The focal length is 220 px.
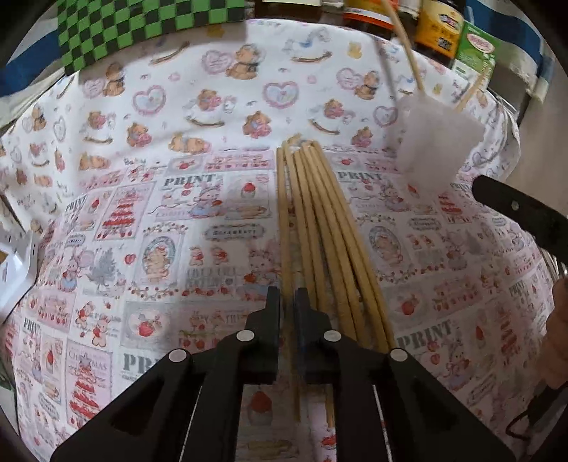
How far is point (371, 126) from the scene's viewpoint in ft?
0.75

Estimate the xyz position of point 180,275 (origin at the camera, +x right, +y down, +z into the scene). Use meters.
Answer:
(-0.069, 0.026, 0.135)

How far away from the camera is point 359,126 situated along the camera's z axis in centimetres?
22.7

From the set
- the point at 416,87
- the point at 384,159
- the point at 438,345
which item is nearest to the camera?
the point at 438,345

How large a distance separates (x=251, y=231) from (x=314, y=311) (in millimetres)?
83

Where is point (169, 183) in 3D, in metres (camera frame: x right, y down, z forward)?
(-0.111, -0.052, 0.189)

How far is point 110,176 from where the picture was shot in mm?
196

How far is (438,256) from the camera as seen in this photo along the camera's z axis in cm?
15.6

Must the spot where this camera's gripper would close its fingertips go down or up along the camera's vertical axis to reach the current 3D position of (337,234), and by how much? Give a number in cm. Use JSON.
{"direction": "up", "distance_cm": 3.7}

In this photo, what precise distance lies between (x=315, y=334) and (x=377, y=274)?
8.5 cm

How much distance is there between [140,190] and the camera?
7.22 inches

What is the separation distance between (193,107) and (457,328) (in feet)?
1.00

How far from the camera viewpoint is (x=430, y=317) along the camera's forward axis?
0.406ft

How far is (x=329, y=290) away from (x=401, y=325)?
0.185 ft

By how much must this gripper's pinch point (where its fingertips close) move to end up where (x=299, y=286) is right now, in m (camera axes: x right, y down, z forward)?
(0.011, -0.004, 0.006)

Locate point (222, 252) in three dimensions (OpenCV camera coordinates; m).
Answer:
(-0.042, 0.011, 0.148)

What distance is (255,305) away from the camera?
0.417ft

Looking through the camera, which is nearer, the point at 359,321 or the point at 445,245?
the point at 359,321

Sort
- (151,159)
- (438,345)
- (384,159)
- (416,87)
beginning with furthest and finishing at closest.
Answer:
1. (384,159)
2. (151,159)
3. (416,87)
4. (438,345)

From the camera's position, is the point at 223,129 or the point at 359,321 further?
the point at 223,129

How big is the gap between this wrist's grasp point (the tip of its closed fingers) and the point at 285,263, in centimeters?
2.3

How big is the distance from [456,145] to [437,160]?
3.0 centimetres

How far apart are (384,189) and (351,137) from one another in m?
0.09

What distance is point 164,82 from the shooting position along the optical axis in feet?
0.47

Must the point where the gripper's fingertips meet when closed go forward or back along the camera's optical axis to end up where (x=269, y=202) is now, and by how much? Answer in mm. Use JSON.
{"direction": "forward", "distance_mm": 49}

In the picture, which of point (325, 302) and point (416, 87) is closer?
point (325, 302)

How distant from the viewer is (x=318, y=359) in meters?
0.07
